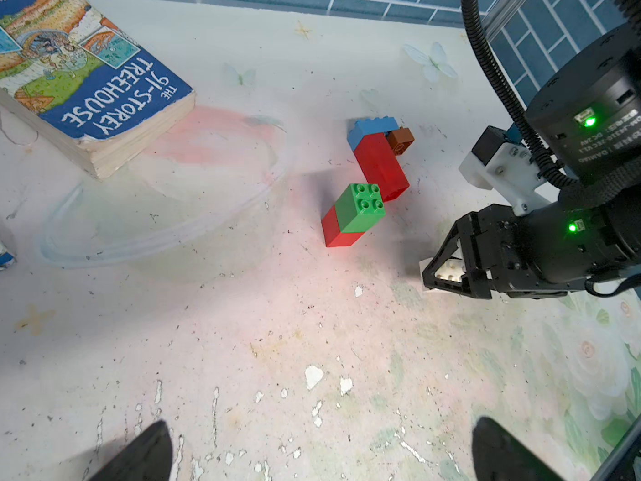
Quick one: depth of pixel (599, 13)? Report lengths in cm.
Somewhere near 57.3 centimeters.
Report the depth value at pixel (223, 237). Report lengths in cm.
31.1 centimeters, roughly.
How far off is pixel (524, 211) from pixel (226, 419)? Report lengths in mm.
About 291 millimeters.
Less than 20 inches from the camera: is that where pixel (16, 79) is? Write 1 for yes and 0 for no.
1
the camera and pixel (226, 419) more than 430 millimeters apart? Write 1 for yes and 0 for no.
0
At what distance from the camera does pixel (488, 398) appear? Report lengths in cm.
I'd say 35.4 centimeters.
